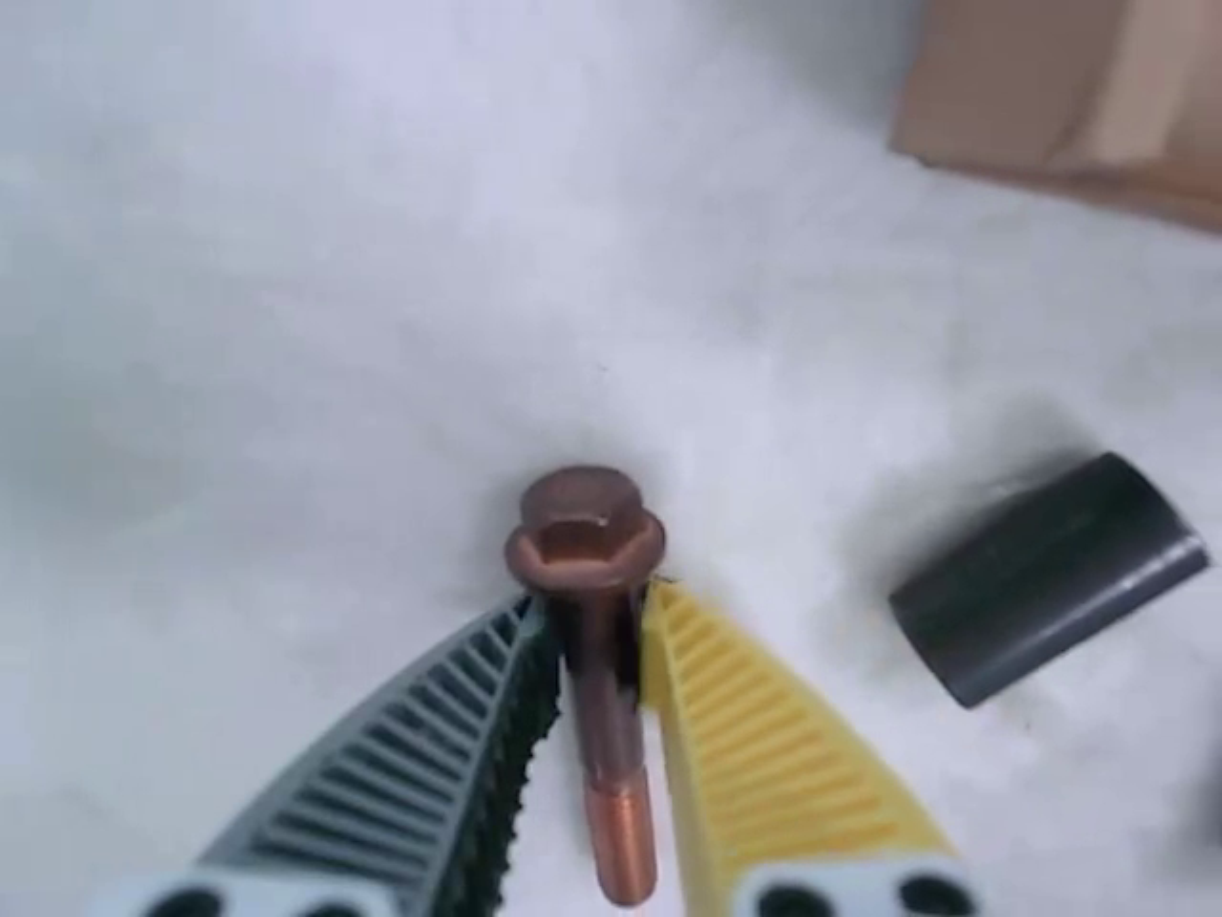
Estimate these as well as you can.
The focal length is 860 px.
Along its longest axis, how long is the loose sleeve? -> Approx. 3.5 centimeters
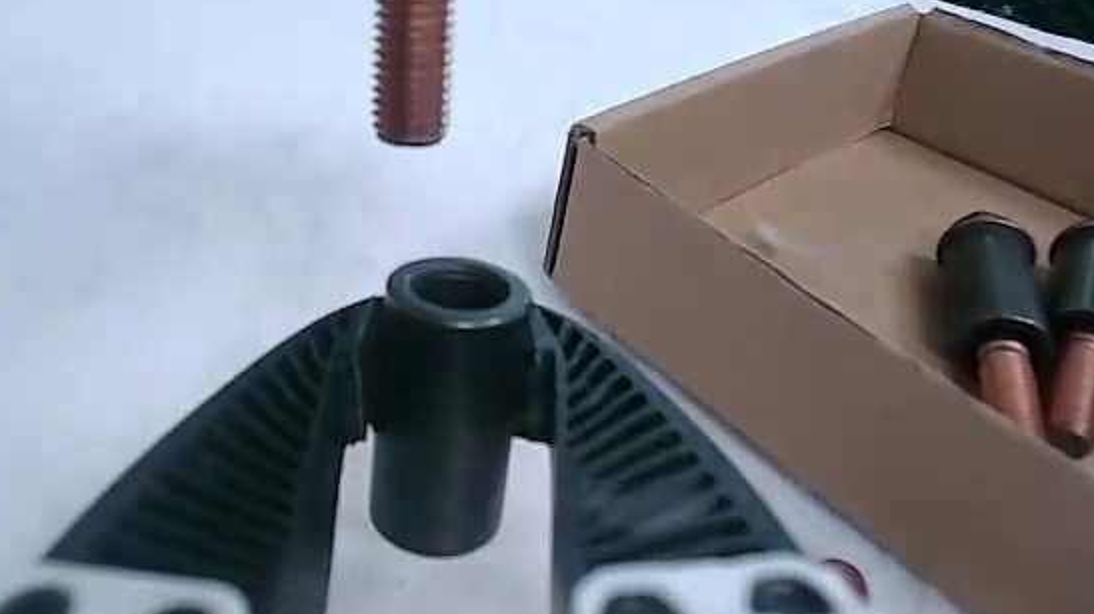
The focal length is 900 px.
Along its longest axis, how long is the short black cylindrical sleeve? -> Approx. 3.9 centimeters
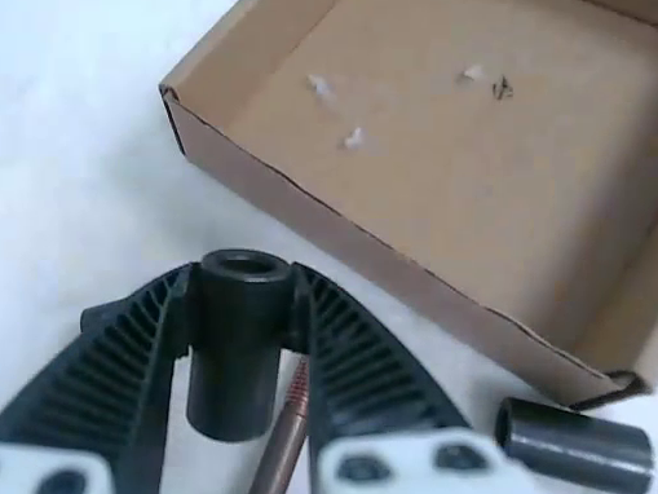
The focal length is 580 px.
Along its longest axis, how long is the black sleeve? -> Approx. 4.0 centimeters
